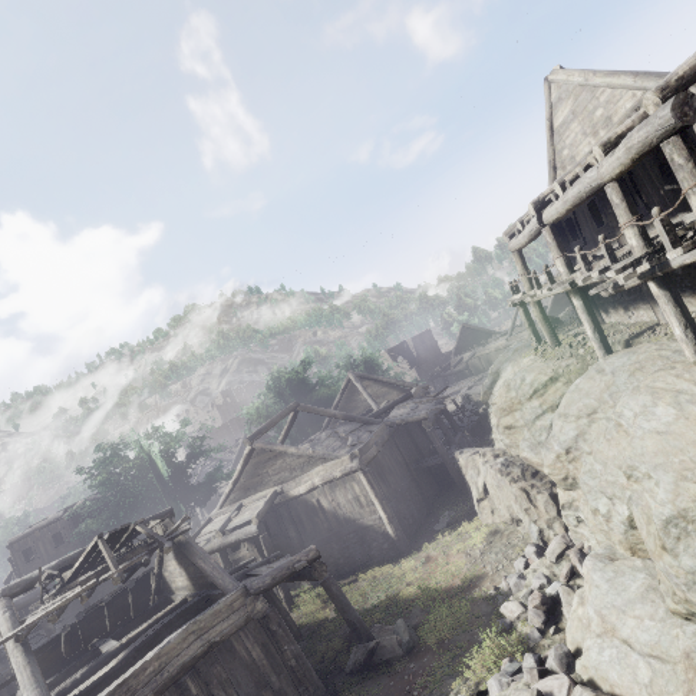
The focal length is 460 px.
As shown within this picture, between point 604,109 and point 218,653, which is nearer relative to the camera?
point 218,653

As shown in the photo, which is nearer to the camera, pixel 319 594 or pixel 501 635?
pixel 501 635

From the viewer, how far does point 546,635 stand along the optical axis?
11.4 metres

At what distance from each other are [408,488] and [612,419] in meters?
14.1

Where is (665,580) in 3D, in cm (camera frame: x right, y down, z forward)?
(556, 405, 840)

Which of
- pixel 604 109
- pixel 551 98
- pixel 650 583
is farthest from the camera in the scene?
pixel 551 98

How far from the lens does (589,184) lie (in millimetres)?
10951

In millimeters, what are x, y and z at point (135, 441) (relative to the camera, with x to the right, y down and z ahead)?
(-15447, 6690, 33729)

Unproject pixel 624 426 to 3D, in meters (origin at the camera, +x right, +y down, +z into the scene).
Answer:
(6.37, 1.79, 10.77)

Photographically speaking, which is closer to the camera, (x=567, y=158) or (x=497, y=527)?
(x=567, y=158)

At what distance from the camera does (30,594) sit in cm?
2396

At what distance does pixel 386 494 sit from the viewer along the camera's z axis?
22125mm

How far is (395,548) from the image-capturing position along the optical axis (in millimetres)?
20944

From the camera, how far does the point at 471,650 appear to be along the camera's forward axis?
483 inches

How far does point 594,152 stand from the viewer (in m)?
10.5

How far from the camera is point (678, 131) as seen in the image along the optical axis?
770 cm

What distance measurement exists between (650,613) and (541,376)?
30.9 ft

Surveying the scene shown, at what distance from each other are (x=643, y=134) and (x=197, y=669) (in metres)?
15.2

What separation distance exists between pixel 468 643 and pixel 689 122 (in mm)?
12814

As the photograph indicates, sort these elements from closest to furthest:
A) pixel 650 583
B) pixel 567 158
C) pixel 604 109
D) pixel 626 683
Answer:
pixel 626 683, pixel 650 583, pixel 604 109, pixel 567 158

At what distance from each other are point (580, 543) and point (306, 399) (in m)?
34.0

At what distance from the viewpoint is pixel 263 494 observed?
2337 cm

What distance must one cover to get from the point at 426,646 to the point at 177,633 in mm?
6722
